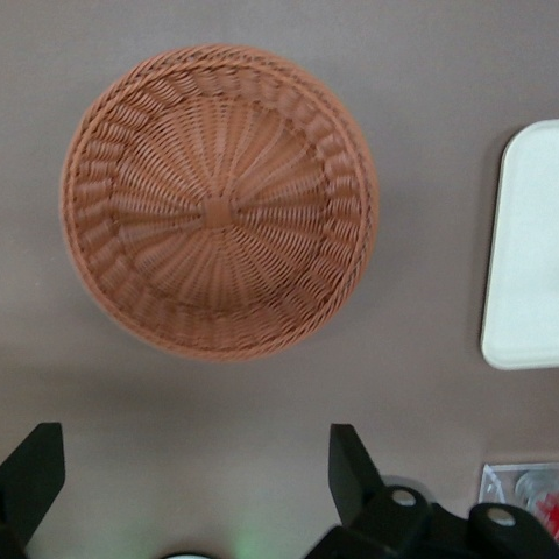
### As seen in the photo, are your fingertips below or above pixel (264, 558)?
above

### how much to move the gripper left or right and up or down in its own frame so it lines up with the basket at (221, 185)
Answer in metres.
right: 0.002 and up: 0.102

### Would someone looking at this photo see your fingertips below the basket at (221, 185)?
yes

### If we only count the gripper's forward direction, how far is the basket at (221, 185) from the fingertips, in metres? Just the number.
0.306

